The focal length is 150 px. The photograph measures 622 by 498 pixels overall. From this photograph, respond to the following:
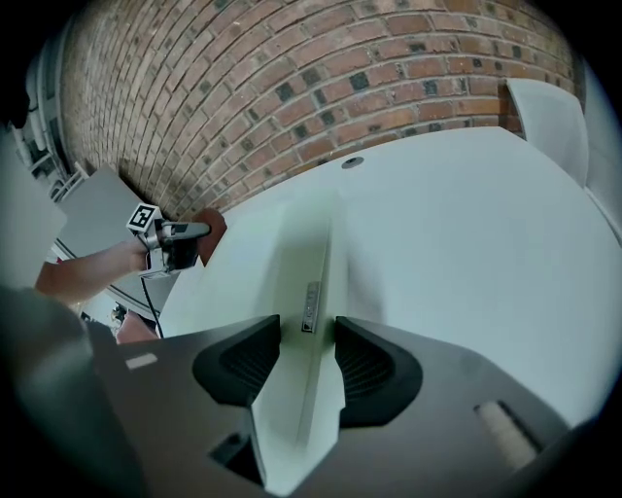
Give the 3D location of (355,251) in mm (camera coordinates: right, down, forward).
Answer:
(59, 7, 193)

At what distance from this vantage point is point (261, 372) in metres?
0.073

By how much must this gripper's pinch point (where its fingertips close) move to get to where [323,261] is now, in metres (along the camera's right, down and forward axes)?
(0.017, -0.041, 0.014)

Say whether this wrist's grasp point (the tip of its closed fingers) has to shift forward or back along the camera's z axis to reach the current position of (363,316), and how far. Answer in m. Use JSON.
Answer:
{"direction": "forward", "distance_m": 0.034}

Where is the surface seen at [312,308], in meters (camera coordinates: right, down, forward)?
(0.001, 0.047, 0.105)

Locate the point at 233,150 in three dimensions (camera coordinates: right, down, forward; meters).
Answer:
(-0.266, -0.330, 0.421)

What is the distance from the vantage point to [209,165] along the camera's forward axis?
47.4cm

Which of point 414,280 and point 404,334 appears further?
point 414,280

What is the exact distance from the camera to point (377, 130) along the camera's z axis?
1.070 ft

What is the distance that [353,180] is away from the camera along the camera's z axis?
0.291 meters

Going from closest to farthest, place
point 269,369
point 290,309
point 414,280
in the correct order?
point 269,369 → point 290,309 → point 414,280

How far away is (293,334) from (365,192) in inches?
9.84

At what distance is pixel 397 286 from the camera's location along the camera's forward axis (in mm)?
141

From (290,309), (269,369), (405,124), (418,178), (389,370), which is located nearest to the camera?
(389,370)

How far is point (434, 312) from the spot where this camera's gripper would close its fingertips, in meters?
0.123

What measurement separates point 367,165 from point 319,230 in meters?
0.262

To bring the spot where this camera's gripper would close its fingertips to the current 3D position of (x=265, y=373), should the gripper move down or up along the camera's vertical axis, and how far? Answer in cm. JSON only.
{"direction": "down", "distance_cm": 3.0}

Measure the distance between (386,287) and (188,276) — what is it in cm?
63.1

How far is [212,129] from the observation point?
1.180ft

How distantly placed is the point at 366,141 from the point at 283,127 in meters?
0.245

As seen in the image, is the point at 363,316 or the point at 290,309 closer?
the point at 290,309

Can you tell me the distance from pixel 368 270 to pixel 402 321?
6.7 cm

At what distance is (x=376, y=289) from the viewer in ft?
0.495

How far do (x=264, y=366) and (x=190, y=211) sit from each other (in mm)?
959

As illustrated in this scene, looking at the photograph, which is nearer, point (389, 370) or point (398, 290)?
point (389, 370)

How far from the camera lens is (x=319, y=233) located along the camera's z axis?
0.443ft

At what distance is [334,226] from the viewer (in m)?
0.136
